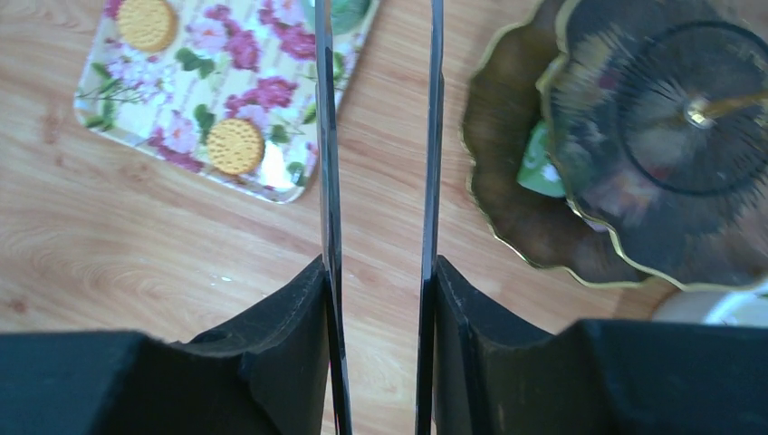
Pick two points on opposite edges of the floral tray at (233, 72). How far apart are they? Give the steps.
Physical size ~ 20.7 cm
Opposite edges: (74, 101), (314, 101)
Size in the image = 314 - 74 = 240 px
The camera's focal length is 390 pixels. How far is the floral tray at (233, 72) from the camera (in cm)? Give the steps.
Depth = focal length * physical size / size in the image = 390 * 20.7 / 240 = 33.6 cm
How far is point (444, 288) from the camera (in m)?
0.10
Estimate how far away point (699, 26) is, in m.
0.22
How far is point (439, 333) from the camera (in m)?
0.10
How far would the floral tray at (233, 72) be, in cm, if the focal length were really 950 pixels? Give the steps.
Depth = focal length * physical size / size in the image = 950 * 20.7 / 240 = 81.9 cm
